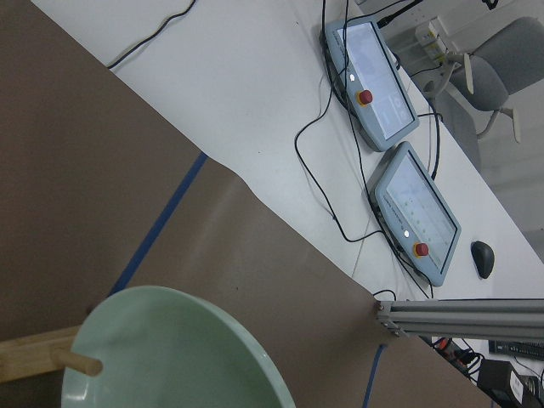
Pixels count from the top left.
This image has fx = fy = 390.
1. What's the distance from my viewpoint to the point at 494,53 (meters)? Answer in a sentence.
The point at 494,53 has a depth from the camera of 1.851 meters.
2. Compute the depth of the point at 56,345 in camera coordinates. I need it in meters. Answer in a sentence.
The estimated depth of the point at 56,345 from the camera is 0.273 meters.
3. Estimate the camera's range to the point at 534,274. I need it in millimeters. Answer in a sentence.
The point at 534,274 appears at a camera distance of 1387 millimeters.
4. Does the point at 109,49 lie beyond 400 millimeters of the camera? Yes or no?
yes
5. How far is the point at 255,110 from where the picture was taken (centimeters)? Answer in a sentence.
The estimated depth of the point at 255,110 from the camera is 67.9 centimeters.
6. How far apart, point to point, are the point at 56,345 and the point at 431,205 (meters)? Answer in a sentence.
The distance of the point at 56,345 from the point at 431,205 is about 0.865 meters.
